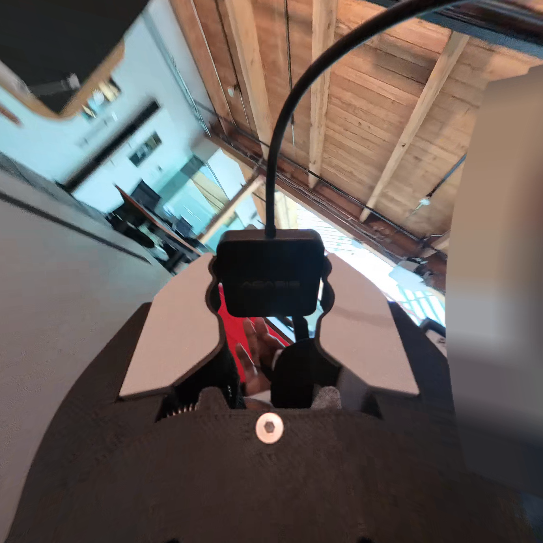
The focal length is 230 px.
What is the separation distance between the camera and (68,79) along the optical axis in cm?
39.3

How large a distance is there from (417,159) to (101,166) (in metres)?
5.12

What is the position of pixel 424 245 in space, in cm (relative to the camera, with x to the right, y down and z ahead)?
(263.4, -43.9, 391.1)

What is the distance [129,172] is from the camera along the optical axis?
186.39 inches

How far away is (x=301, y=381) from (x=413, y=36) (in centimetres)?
309.5

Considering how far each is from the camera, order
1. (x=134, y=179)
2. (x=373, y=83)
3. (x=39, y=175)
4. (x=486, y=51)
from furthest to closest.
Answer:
(x=134, y=179) > (x=39, y=175) > (x=373, y=83) > (x=486, y=51)

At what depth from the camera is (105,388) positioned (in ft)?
0.20

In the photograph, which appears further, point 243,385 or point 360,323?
point 243,385

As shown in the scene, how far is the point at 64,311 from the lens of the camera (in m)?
0.26

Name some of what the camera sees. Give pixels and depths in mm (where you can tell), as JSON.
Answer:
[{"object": "black square switch", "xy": [270, 282], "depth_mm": 139}, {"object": "black cable", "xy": [271, 164]}]

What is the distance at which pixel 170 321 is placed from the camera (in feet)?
0.27

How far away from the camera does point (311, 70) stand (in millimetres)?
84

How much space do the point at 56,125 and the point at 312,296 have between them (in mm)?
5297

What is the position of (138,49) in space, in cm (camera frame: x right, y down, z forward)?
(-216.3, -360.7, 370.3)

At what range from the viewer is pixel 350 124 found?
317.7cm

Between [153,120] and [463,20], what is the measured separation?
189.04 inches

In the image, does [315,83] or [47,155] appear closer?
[315,83]

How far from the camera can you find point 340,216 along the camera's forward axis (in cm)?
456.2
